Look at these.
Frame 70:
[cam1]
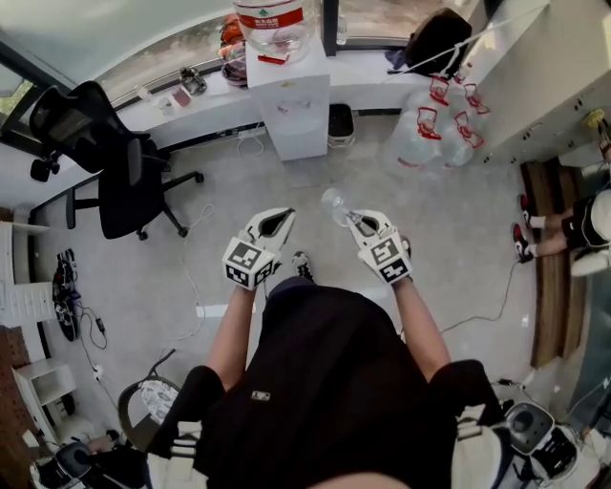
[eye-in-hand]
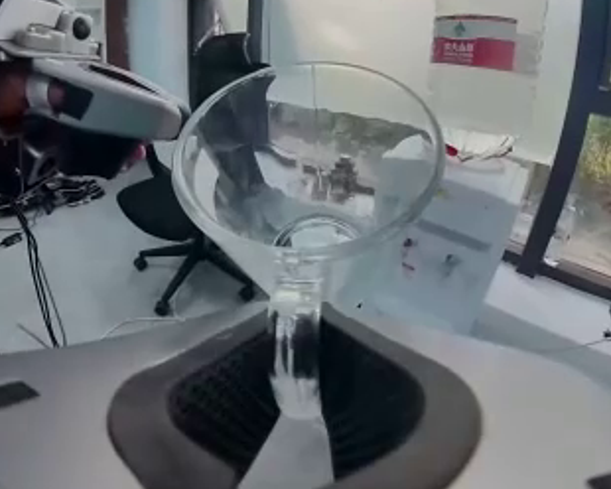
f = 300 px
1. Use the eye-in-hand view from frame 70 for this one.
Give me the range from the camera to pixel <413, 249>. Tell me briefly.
I'd say 73 cm.
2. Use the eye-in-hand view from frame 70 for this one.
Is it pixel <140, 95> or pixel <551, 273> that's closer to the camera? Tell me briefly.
It's pixel <140, 95>.
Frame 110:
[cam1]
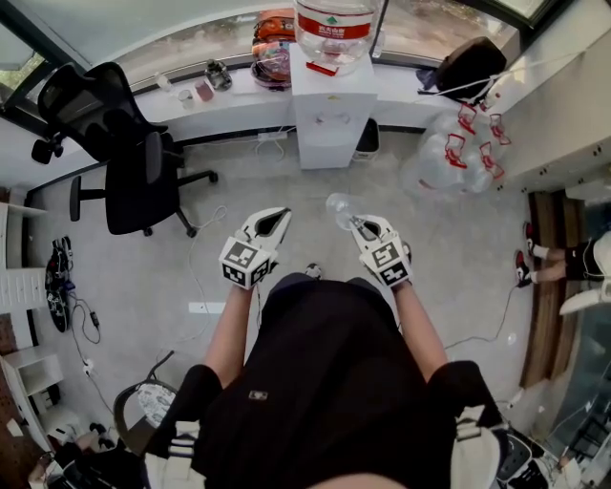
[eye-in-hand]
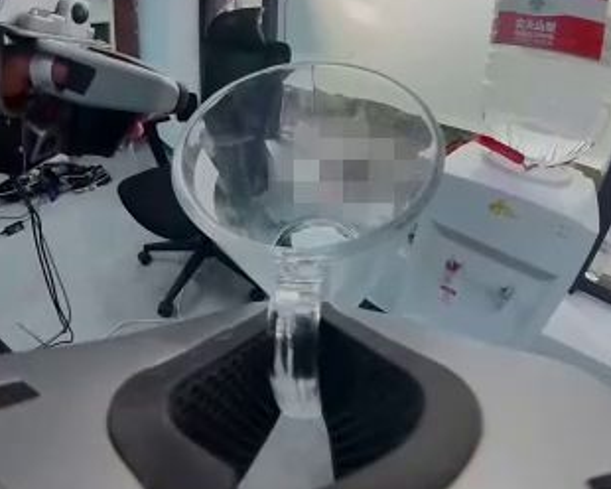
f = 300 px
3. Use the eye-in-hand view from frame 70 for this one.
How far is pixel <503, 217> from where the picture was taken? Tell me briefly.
Roughly 52 cm.
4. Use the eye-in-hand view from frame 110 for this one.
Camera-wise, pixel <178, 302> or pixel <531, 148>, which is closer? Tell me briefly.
Pixel <531, 148>, by the look of it.
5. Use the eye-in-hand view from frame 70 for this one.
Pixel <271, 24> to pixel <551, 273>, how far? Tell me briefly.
The distance is about 194 cm.
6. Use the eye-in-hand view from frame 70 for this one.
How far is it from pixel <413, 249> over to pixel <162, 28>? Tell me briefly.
251 cm or so.
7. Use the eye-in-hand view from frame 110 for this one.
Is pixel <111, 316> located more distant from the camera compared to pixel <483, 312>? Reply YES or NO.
YES
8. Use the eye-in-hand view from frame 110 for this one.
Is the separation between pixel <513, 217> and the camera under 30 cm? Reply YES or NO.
NO
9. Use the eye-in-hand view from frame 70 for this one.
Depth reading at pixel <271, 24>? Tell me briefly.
Looks like 148 cm.
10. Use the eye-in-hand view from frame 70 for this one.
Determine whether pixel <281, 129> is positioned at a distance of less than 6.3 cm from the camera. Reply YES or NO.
NO
